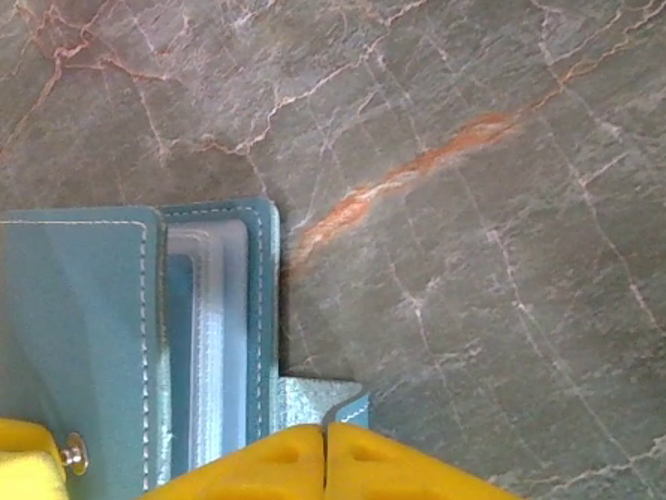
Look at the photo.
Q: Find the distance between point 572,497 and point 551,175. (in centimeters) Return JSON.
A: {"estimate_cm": 6}
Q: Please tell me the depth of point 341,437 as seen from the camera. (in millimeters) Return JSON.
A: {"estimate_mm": 85}
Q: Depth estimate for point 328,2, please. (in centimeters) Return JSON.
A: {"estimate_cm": 13}
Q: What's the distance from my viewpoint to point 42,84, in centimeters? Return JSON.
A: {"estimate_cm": 18}
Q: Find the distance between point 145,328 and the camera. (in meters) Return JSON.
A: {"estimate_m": 0.11}
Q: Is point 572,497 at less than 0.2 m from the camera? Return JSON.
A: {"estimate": true}
